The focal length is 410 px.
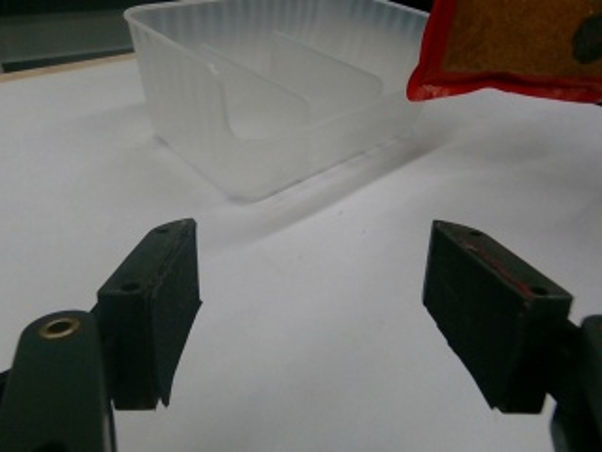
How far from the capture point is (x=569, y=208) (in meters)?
0.326

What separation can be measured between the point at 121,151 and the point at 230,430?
225 mm

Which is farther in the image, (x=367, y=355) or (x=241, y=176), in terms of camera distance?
(x=241, y=176)

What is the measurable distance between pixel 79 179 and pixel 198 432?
19.3cm

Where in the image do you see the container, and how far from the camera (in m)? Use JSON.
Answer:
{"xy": [269, 85], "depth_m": 0.278}

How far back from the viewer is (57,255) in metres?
0.218

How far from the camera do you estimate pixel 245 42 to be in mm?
354

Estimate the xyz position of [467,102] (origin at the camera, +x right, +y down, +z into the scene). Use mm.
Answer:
(183, -136, 462)

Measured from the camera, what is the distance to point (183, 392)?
17.2 centimetres

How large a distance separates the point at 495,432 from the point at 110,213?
0.775 ft

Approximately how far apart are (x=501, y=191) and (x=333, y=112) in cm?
14.7

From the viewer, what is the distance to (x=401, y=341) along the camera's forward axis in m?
0.209

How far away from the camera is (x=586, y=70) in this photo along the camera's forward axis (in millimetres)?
282

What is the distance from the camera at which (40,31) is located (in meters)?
1.399

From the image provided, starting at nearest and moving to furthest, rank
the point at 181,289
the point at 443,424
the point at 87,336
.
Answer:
the point at 87,336
the point at 181,289
the point at 443,424

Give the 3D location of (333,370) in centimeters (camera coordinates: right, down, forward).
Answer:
(1.5, 6.7, 19.2)

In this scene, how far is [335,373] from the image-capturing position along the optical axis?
7.48 inches

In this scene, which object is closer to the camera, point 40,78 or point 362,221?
point 362,221
